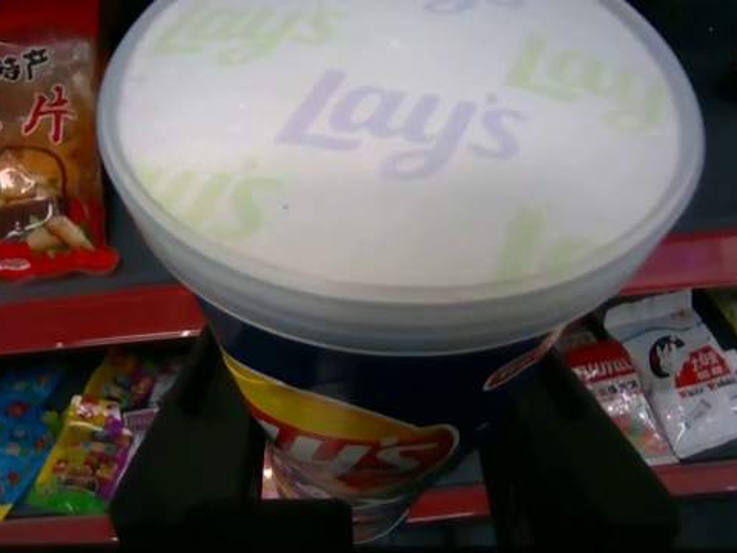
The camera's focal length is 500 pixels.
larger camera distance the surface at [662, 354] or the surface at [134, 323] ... The surface at [662, 354].
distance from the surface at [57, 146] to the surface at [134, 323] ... 5.7 in.
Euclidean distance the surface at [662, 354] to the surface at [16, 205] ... 30.3 in.
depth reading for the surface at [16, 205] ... 13.0 in.
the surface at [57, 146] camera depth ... 13.7 in.
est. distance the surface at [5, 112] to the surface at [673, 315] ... 32.9 in.
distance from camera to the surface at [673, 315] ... 29.9 in.
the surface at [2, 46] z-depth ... 14.6 in.
